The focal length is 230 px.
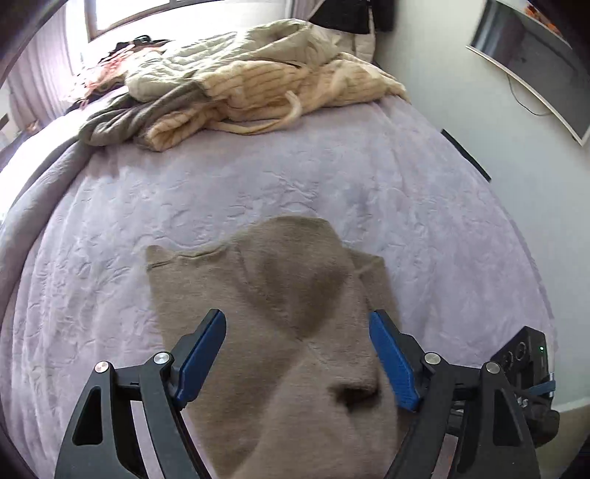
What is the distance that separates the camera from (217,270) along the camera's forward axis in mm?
223

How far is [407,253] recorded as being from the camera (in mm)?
288

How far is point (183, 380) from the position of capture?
0.065m

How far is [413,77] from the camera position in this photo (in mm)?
991

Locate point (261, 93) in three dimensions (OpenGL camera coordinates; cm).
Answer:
(-6.5, 30.3, -36.2)

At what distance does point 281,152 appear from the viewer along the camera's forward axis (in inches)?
13.83

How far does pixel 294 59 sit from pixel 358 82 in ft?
0.546

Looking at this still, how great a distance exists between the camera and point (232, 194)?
304mm

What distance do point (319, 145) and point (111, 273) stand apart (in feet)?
1.293

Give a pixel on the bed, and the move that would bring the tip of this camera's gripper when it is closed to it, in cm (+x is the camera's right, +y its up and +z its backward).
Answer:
(332,177), offset (5.6, 14.8, -20.8)

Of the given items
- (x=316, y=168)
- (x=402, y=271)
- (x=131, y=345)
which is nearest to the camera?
(x=131, y=345)

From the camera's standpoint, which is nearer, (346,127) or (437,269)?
(437,269)

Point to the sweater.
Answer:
(280,313)

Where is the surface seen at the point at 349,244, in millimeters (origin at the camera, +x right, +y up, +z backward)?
(69, 7, -288)

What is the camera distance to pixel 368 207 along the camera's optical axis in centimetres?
31.7

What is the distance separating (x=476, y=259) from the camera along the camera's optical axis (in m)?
0.283

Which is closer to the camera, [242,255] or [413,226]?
[242,255]

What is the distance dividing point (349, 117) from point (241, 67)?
0.251 meters

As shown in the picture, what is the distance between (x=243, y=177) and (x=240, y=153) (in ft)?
0.190
